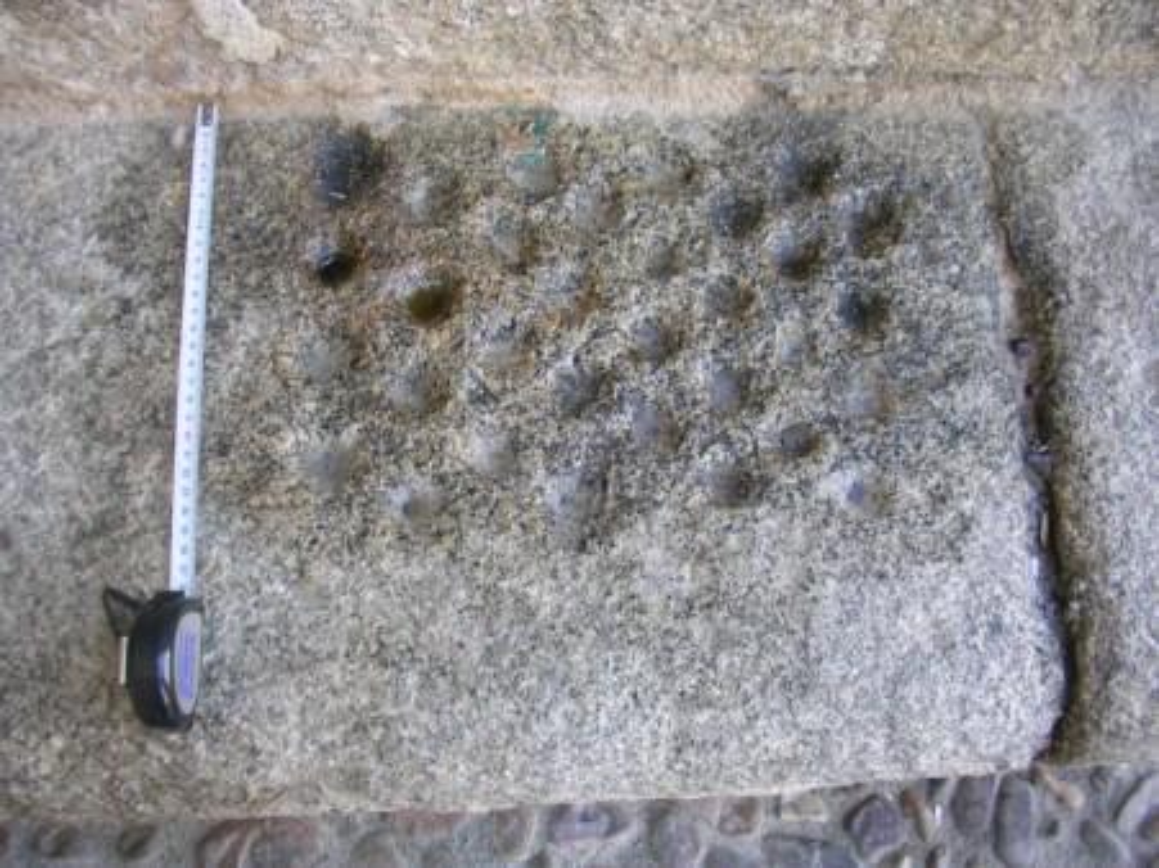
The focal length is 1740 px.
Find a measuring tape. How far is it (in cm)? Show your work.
Position in the image: (176, 609)
Endpoints: (155, 722), (212, 106)
Size in the image = sqrt((212 - 155)^2 + (722 - 106)^2) = 619 px
Physical size: about 31.0 cm
Distance from the camera = focal length * physical size / size in the image = 1740 * 31.0 / 619 = 87.1 cm
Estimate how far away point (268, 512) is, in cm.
91.2
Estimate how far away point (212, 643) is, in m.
0.89
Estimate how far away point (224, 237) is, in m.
0.97
